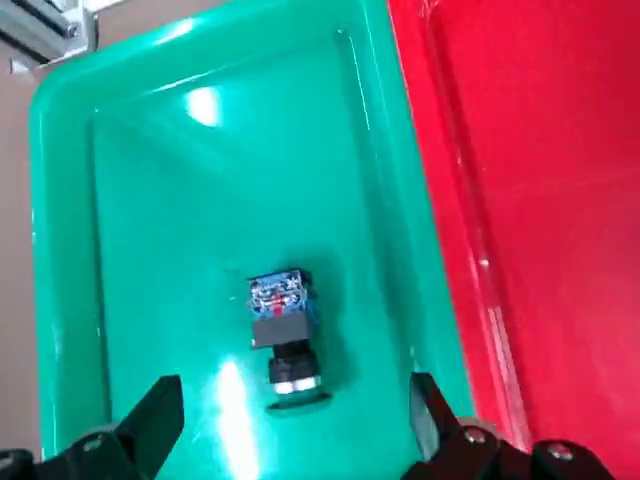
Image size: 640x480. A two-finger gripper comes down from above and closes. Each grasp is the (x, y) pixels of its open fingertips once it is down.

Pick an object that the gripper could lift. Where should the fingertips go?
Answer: [[248, 332], [336, 323]]

